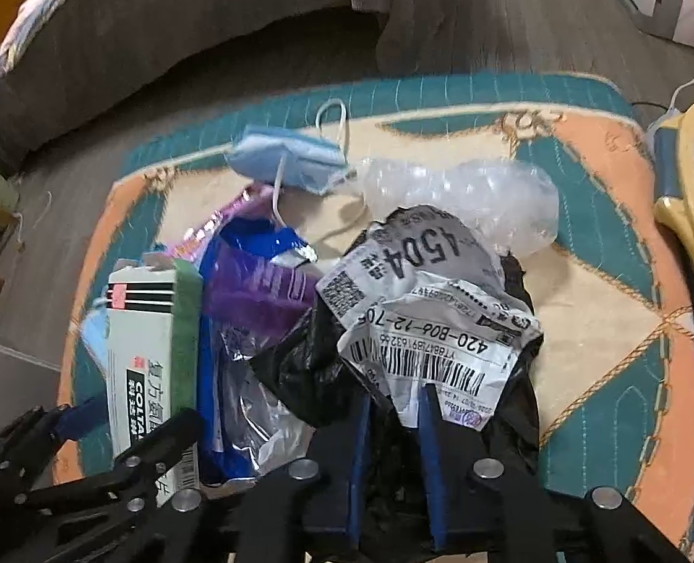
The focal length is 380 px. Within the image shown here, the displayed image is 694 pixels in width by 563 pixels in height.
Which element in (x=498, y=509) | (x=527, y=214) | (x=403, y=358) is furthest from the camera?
(x=527, y=214)

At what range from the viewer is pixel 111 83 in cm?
81.6

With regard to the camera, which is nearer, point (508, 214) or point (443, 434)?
point (443, 434)

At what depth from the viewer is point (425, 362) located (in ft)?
0.391

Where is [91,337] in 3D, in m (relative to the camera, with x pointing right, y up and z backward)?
(-0.242, -0.046, -0.295)

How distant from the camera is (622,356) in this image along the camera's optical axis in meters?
0.158

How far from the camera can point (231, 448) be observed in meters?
0.136

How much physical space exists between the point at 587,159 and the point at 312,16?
3.063 ft

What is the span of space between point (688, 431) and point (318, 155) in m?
0.287

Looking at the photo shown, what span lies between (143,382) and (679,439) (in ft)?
0.841

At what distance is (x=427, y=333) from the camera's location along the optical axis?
121 millimetres

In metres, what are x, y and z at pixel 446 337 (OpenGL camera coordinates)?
(0.033, -0.018, -0.121)

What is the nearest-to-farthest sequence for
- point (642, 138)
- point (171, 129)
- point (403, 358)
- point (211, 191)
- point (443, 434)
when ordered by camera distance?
point (443, 434) < point (403, 358) < point (642, 138) < point (211, 191) < point (171, 129)

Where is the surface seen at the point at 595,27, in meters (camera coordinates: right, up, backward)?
(0.532, 0.600, -0.582)

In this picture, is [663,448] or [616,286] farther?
[616,286]

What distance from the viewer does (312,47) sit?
0.772m

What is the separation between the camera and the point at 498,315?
0.122 meters

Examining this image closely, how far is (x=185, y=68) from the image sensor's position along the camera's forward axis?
3.078 feet

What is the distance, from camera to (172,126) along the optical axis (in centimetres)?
81.5

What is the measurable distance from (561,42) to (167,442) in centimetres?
88.0

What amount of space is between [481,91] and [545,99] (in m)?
0.049

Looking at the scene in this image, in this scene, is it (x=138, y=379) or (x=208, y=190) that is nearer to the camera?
(x=138, y=379)

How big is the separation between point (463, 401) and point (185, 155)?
1.101 feet
